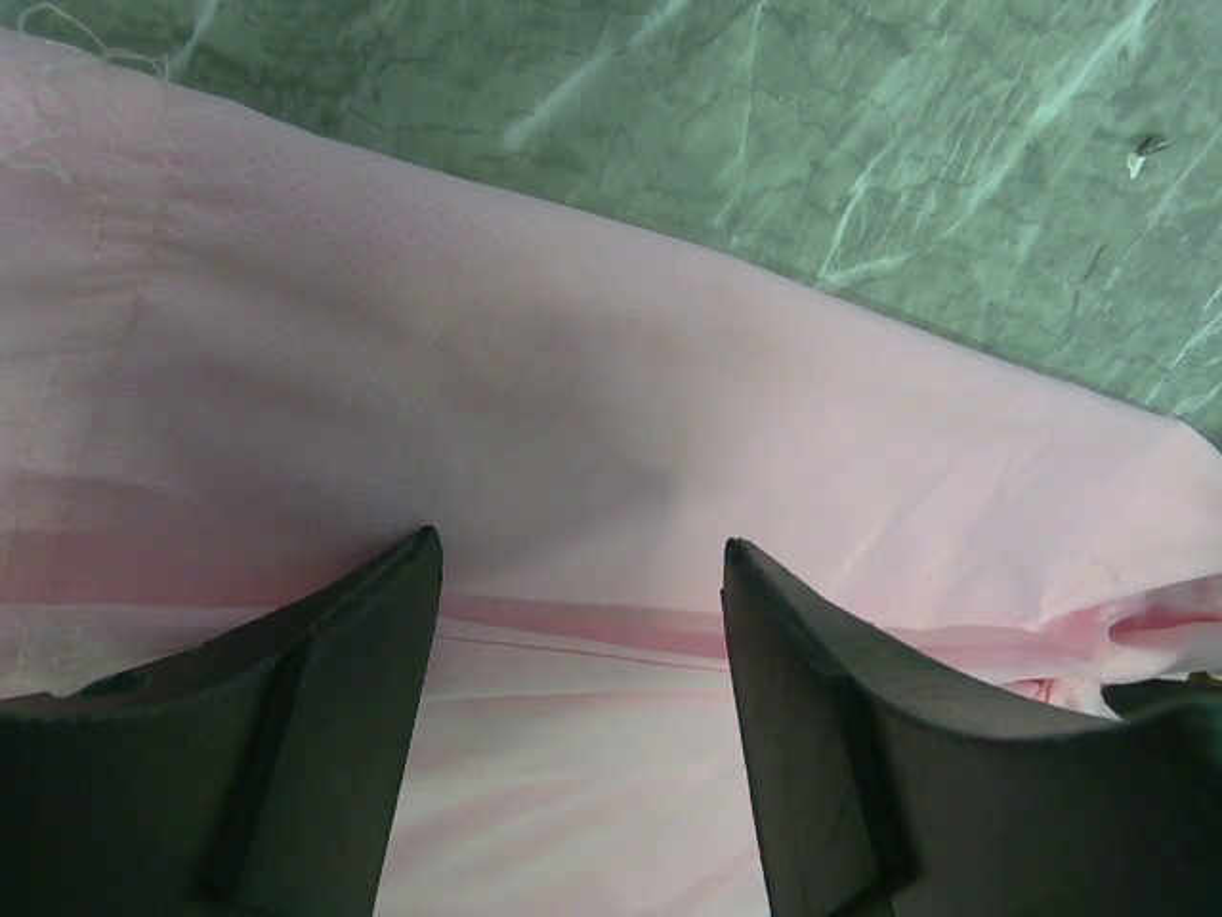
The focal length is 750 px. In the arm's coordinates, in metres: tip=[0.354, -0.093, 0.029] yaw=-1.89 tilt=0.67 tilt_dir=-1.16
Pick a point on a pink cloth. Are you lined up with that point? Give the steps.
Pink cloth: at (291, 348)
Where the gripper would land if lowered straight down: (546, 519)
Gap right in the picture ≈ -0.044 m
Gap up in the picture ≈ 0.045 m
Picture right, in the arm's axes = (cos(yaw), sin(yaw)) = (cos(-1.89), sin(-1.89)) = (-0.314, -0.949)
Picture up, in the arm's axes = (-sin(yaw), cos(yaw)) = (0.949, -0.314)
Move = gap right · picture right + gap up · picture up = -0.044 · (-0.314, -0.949) + 0.045 · (0.949, -0.314) = (0.057, 0.028) m
New position = tip + move = (0.354, -0.093) + (0.057, 0.028) = (0.411, -0.065) m
Distance to move = √(0.057² + 0.028²) = 0.064 m
Lined up (within 0.02 m)? 0.064 ≥ 0.02, so no
